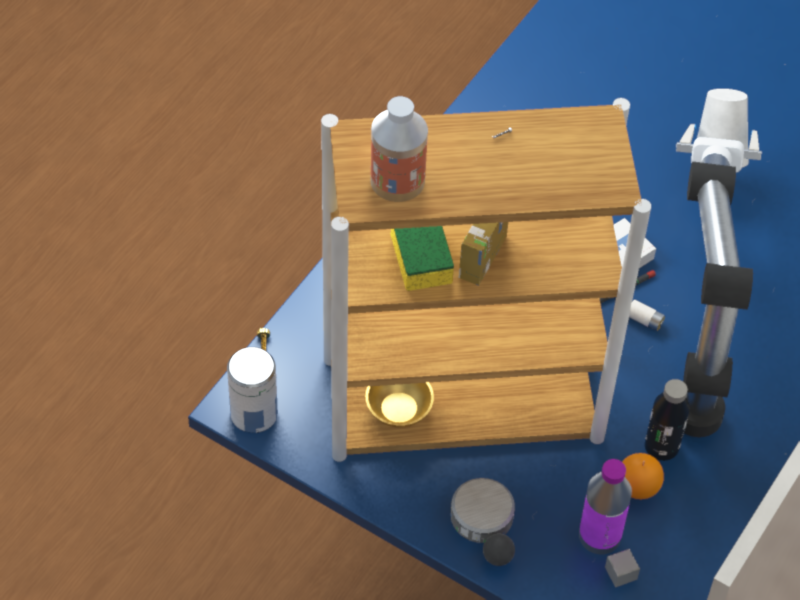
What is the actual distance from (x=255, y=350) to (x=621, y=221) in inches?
24.33

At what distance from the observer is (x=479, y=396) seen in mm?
2873

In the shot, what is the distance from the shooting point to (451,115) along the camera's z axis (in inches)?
98.71

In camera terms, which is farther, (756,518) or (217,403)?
(217,403)

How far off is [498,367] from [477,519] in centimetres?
20.9

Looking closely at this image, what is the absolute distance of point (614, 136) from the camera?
249.4 centimetres

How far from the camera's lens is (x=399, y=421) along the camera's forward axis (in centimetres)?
284.1

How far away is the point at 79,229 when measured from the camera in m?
3.87

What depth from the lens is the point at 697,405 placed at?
282.2 centimetres

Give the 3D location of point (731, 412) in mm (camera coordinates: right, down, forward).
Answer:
(467, 159, 2887)

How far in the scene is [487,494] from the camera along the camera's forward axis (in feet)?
9.05

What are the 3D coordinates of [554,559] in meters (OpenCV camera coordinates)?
(0.207, 0.348, 2.744)

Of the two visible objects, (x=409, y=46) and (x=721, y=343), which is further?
(x=409, y=46)

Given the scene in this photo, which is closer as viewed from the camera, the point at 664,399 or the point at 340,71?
the point at 664,399

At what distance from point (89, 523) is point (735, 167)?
4.362 feet

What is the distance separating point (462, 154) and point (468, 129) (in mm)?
40

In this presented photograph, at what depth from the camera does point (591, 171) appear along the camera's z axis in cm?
246.1

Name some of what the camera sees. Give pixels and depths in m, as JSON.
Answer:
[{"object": "sponge", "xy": [423, 257], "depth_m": 2.543}, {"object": "can", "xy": [252, 389], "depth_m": 2.754}]
